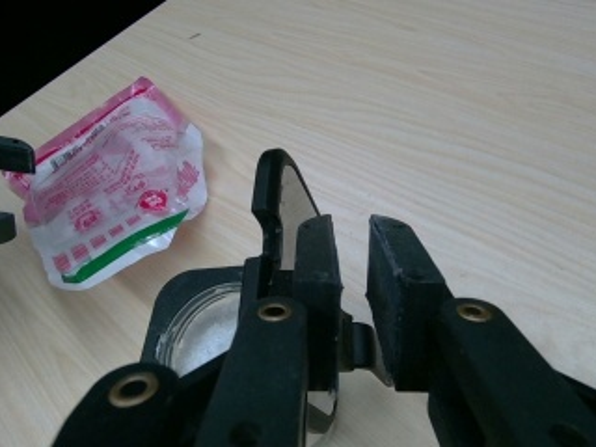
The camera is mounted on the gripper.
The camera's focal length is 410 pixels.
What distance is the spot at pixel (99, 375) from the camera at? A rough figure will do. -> 27 cm
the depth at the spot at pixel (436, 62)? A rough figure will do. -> 37 cm
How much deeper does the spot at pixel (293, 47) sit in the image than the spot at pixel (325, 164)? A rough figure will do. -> 10 cm
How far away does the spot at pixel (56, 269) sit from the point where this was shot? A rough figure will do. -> 26 cm
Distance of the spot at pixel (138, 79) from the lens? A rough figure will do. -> 41 cm
